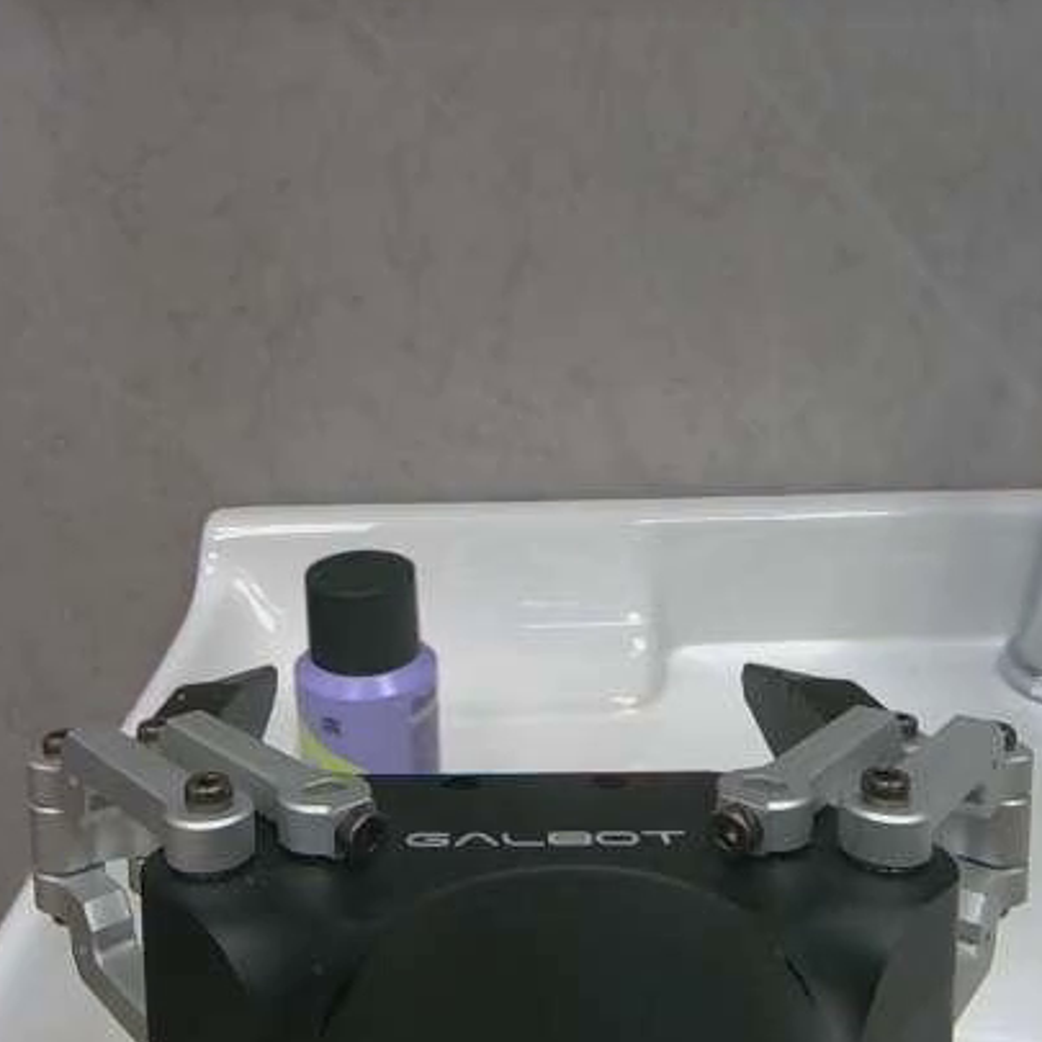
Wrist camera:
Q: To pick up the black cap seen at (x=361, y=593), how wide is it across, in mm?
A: Approximately 31 millimetres.
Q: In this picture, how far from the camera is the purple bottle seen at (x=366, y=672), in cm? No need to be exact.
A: Approximately 30 centimetres.
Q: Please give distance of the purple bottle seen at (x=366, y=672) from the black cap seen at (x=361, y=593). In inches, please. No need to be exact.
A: Approximately 1 inch.
